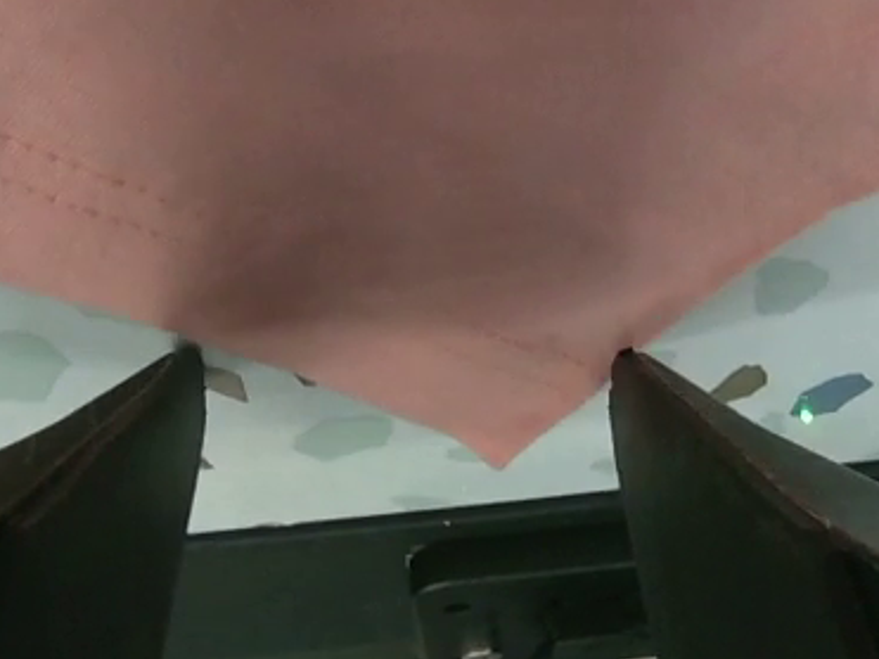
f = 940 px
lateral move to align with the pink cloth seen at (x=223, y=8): Left 0.7 in.
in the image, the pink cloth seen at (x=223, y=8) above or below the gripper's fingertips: Above.
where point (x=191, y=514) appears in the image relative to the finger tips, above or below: Below.
